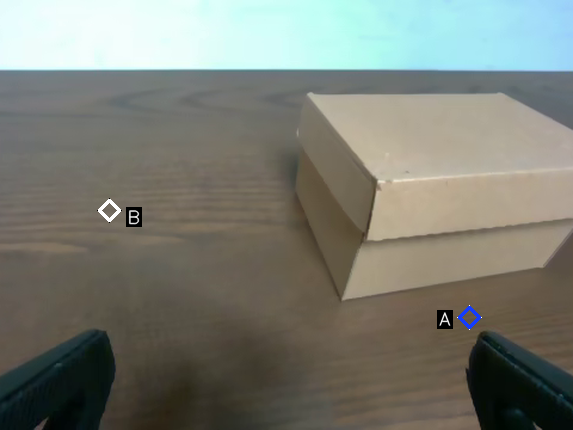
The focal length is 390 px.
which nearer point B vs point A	point A
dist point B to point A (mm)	305
